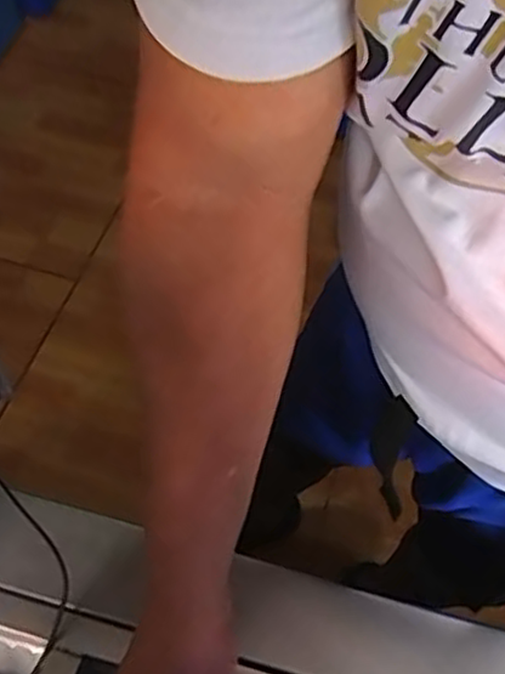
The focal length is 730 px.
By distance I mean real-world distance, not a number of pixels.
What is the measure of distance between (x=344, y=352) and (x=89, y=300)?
99.7 cm

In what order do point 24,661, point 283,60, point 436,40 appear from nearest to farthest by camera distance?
point 436,40 < point 283,60 < point 24,661

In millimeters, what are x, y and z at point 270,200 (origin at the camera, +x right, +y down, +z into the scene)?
(9, -63, 348)

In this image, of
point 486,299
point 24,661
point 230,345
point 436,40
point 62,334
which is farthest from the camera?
point 62,334

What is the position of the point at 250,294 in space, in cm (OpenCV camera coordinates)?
(-0.1, -2.0, 35.3)

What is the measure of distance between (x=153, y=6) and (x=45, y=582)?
44.2 centimetres

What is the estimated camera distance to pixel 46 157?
1848 mm

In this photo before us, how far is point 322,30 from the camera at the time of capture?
0.878 feet

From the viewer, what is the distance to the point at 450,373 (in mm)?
377

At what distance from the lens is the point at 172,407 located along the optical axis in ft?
1.144

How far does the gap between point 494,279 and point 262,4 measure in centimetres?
15.0

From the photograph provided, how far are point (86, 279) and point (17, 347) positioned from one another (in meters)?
0.212

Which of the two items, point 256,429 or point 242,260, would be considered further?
point 256,429

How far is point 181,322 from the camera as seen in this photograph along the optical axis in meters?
0.342

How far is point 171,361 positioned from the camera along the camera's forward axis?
1.126ft

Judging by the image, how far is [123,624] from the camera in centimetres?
53.8

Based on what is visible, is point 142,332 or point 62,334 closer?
point 142,332

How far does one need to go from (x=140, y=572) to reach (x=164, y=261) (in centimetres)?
30.9

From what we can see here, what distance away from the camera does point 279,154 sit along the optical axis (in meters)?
0.323

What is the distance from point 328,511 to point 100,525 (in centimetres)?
74.9

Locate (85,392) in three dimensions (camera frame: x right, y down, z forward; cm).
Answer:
(-31.9, 10.9, 140.4)

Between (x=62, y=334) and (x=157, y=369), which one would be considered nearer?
(x=157, y=369)

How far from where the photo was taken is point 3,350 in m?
1.400
